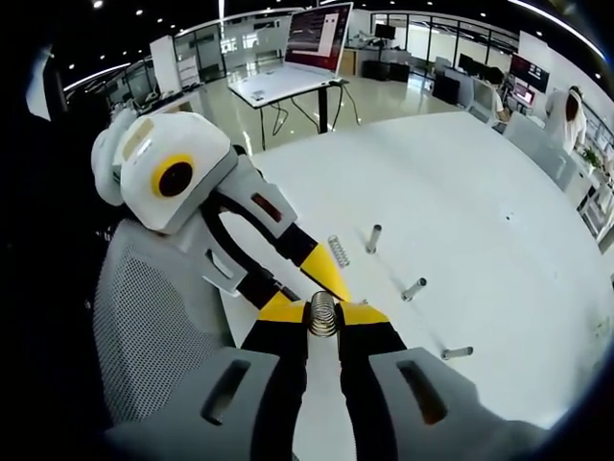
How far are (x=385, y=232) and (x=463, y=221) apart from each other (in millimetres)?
199

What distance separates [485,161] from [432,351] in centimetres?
66.8

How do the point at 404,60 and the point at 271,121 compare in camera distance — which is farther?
the point at 404,60

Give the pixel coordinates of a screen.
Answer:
[322, 34]

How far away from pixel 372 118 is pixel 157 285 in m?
2.47

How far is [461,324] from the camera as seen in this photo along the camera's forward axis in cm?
22.1

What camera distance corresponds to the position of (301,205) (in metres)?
0.40

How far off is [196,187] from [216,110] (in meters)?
3.69

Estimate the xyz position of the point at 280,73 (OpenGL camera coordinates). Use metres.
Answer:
(-0.120, 0.514, -0.564)

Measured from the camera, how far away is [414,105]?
2.59 metres

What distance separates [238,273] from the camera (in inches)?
5.10

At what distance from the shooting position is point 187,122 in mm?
80

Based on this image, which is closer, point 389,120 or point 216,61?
point 389,120

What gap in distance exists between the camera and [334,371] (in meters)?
0.20

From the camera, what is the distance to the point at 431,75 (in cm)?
302.8

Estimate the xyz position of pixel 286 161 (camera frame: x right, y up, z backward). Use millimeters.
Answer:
(-73, 153, -501)

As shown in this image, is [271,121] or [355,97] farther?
[355,97]

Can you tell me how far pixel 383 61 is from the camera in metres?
3.21
